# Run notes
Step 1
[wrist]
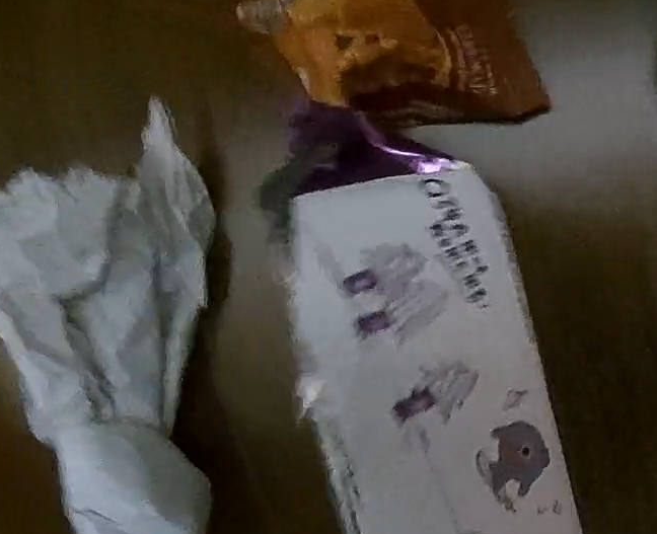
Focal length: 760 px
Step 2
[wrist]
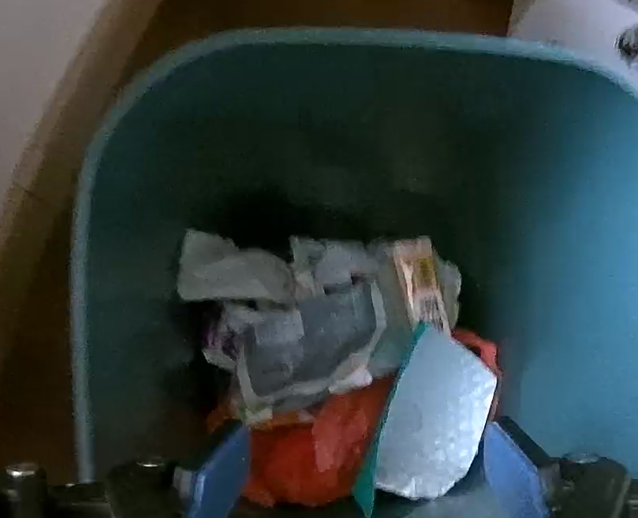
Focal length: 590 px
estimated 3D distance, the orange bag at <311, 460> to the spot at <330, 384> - 2.0 in
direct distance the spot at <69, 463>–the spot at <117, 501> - 16.4 in
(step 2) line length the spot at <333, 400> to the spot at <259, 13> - 14.5 in
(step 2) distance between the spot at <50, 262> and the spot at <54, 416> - 5.0 in
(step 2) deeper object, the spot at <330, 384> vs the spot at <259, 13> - the spot at <259, 13>
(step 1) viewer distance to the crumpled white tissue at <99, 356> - 7.4 in
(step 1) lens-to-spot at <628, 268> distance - 6.4 in
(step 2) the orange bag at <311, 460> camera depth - 14.2 in
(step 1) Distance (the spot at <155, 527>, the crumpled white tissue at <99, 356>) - 1.8 in
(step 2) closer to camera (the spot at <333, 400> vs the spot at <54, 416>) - the spot at <333, 400>
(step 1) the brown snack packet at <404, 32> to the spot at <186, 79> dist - 2.5 in
